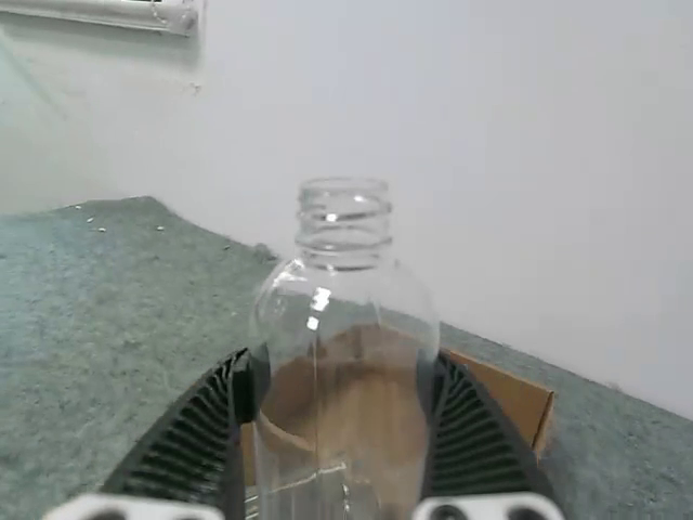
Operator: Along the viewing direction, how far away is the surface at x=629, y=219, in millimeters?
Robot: Approximately 461 mm
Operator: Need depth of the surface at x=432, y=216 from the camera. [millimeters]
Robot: Approximately 569 mm
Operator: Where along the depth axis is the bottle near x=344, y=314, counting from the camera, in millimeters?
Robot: Approximately 112 mm
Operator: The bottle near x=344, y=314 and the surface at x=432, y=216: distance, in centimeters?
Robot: Approximately 47.0 cm
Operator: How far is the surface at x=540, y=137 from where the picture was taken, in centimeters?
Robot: Approximately 48.3 cm
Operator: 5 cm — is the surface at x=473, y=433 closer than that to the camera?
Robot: Nope
